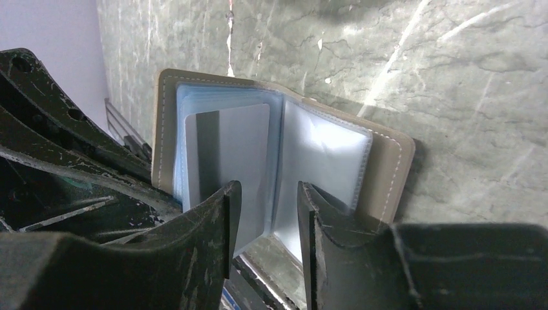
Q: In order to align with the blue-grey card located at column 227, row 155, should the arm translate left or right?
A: Confirmed: left.
